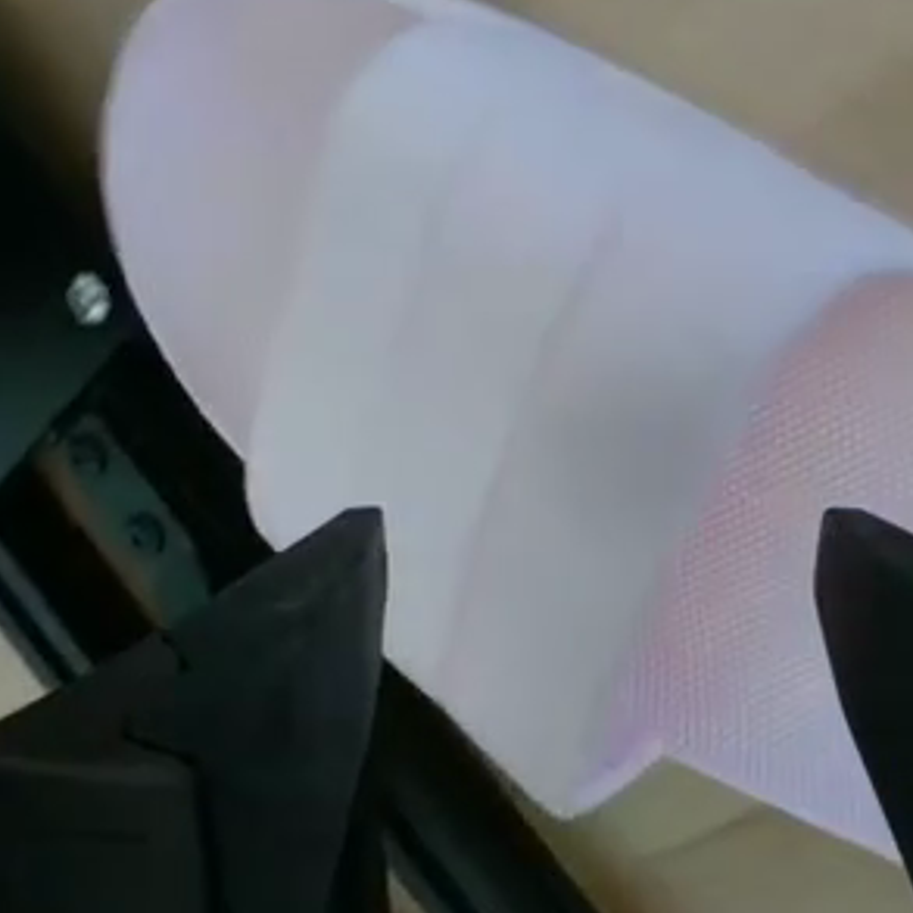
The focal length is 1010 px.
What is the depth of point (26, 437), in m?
0.207
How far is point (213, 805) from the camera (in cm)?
6.0
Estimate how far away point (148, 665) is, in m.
0.067
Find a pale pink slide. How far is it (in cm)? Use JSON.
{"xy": [568, 428], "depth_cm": 12.2}
